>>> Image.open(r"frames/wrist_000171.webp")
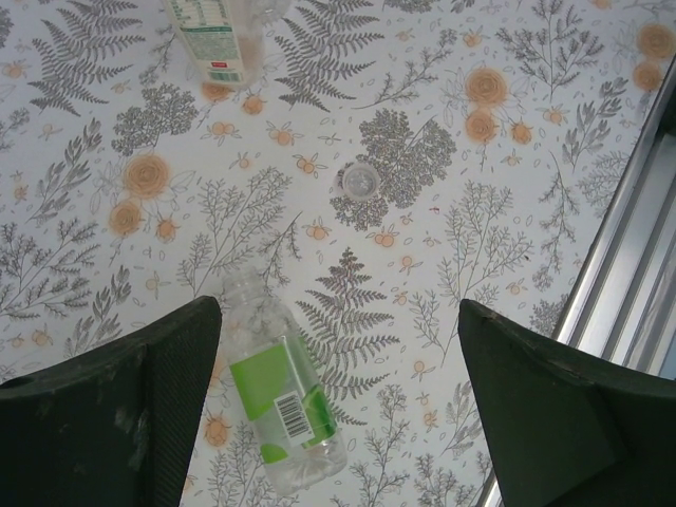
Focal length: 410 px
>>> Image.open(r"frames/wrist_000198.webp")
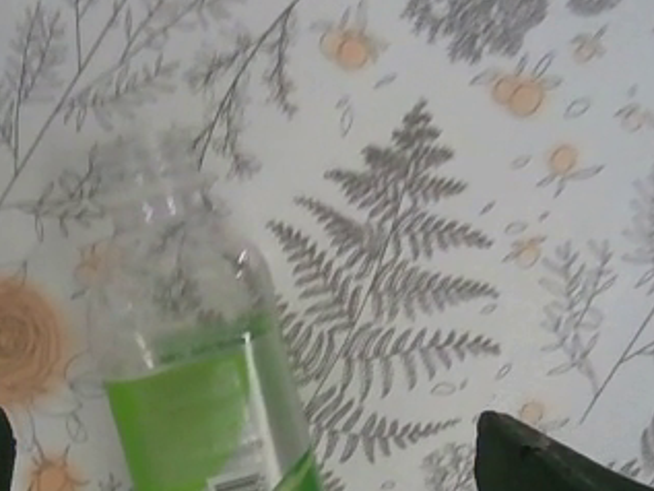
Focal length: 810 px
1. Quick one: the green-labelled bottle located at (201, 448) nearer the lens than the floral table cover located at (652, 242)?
yes
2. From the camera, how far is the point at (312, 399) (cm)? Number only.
28.4
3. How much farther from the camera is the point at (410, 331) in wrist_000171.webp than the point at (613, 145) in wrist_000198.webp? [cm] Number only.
6.0
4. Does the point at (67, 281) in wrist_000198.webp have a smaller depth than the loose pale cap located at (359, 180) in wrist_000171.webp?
yes
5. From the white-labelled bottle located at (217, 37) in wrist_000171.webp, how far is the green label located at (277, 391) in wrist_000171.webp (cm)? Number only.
26.8
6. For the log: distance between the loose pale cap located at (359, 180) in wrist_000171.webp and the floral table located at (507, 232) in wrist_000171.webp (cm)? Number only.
14.0
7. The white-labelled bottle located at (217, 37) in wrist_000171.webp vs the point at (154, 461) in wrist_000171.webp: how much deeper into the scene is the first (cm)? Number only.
22.1
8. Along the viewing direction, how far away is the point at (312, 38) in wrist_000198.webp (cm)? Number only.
27.3
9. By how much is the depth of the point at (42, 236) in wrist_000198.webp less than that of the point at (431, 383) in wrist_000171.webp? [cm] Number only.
7.5
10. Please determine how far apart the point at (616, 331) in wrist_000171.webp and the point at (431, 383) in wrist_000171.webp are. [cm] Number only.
16.8
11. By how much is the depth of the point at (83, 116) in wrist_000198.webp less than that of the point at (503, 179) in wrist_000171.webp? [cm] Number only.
11.0
